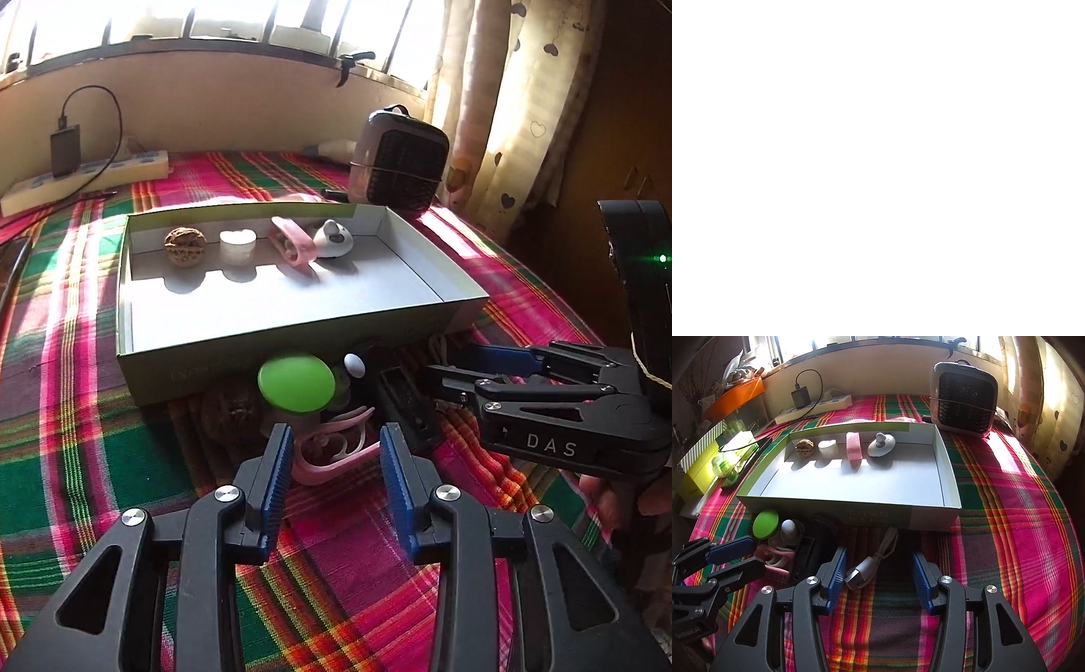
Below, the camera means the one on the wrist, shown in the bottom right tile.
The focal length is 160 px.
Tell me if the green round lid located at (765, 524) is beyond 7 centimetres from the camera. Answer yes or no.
yes

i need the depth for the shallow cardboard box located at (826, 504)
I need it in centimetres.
about 12.2 centimetres

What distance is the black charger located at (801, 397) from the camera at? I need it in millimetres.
about 345 millimetres

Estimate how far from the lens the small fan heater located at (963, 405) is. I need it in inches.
about 7.3 inches

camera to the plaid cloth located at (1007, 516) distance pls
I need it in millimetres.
about 134 millimetres

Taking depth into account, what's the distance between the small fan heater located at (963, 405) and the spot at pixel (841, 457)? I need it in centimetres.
about 21.2 centimetres

